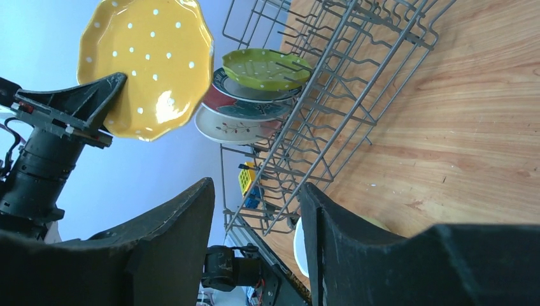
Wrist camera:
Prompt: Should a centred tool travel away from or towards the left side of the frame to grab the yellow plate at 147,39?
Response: Towards

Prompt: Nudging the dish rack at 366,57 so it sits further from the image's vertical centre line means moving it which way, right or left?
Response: Right

